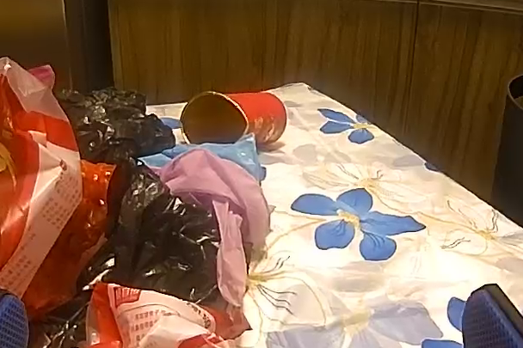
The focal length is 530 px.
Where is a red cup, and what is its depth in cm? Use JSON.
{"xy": [212, 116], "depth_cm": 50.1}
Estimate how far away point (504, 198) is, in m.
0.470
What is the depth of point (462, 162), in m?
1.074
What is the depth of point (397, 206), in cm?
42.2
